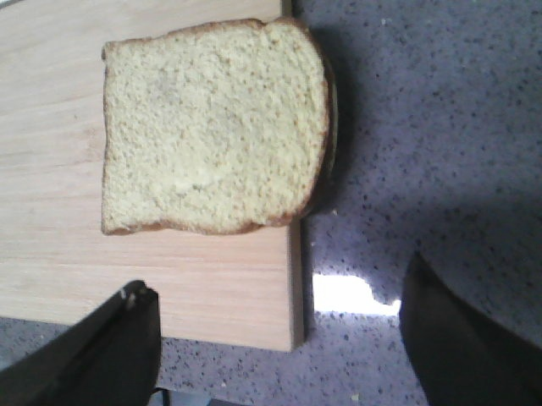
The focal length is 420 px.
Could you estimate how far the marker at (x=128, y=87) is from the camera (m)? not in view
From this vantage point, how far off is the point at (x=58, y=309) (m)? around 0.290m
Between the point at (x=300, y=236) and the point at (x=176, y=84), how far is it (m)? around 0.110m
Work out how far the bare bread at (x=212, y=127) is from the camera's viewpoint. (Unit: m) around 0.222m
